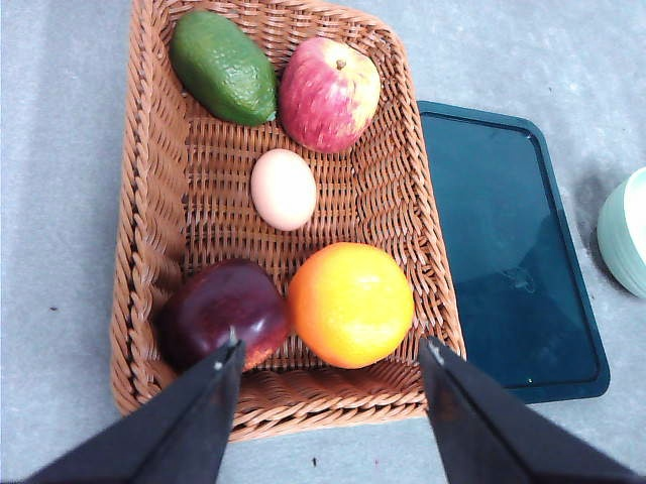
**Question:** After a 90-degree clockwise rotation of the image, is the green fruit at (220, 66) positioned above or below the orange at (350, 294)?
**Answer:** above

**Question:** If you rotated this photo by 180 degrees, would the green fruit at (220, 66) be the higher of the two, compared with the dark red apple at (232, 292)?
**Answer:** no

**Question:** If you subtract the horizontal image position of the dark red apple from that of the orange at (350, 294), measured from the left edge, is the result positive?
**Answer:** yes

